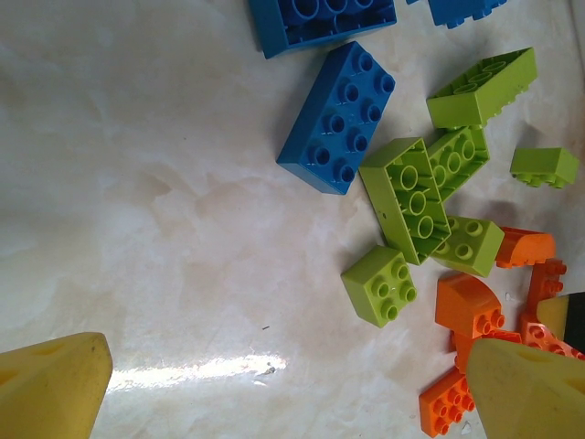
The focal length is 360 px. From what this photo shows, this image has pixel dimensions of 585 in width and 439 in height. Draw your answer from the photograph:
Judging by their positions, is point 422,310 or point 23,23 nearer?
point 23,23

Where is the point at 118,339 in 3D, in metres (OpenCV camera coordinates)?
(-0.068, 0.048, 0.145)

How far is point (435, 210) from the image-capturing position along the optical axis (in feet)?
0.68

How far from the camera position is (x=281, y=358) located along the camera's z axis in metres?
0.19

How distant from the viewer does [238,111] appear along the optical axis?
0.518 feet

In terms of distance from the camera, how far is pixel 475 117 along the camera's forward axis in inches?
7.81

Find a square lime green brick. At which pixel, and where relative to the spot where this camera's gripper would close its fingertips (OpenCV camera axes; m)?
(381, 286), offset (0.050, 0.000, 0.099)

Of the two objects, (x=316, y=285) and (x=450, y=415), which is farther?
(x=450, y=415)

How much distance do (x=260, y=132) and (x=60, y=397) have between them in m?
0.12

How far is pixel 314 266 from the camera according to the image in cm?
19.2

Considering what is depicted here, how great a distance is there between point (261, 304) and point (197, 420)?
0.06 metres

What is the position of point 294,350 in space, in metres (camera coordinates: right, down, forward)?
(0.004, 0.069, 0.193)

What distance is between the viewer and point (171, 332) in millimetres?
156

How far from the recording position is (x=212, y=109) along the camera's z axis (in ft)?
0.50

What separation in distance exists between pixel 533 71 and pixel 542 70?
87 mm

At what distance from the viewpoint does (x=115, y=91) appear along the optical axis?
13.2 centimetres

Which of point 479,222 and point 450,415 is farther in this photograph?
point 450,415

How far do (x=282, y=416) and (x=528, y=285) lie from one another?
258 mm
